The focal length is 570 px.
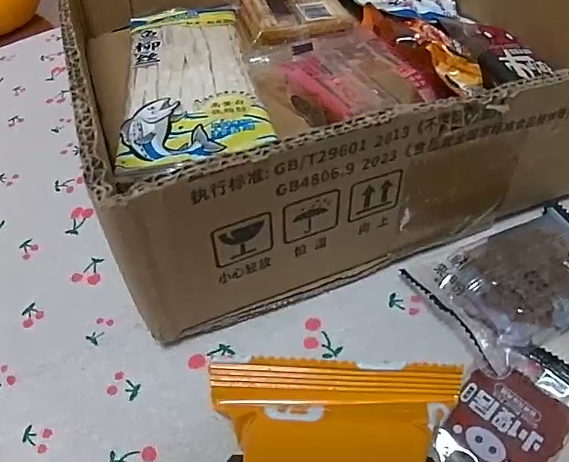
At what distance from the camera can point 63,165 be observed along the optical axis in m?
0.28

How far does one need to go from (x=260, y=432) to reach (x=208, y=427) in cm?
5.7

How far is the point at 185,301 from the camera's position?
189 millimetres

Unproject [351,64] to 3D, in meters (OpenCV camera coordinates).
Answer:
(0.030, -0.080, 0.260)

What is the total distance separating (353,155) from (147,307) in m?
0.08

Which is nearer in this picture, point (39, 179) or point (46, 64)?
point (39, 179)

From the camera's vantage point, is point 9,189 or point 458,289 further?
point 9,189

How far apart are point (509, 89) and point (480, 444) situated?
0.12 m

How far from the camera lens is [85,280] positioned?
0.23m

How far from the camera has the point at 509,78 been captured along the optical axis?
0.26 meters

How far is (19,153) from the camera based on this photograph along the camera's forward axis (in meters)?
0.29

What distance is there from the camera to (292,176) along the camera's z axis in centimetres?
16.8

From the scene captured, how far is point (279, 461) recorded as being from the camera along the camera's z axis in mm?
127

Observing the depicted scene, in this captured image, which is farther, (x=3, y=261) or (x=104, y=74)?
(x=104, y=74)

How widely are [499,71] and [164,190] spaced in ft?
0.63

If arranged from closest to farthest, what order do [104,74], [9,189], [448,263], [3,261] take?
[448,263], [3,261], [9,189], [104,74]

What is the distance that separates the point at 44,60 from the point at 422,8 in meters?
0.26

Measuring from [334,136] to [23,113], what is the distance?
24.1 centimetres

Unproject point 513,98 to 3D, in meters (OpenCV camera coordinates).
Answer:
(0.077, -0.049, 0.181)

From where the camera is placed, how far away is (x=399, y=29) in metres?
0.29

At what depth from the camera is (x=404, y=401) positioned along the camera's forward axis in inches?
5.61

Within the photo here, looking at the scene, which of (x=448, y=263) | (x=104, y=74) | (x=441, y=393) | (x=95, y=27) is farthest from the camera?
(x=95, y=27)

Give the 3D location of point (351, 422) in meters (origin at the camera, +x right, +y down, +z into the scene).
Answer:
(0.017, 0.048, 0.134)
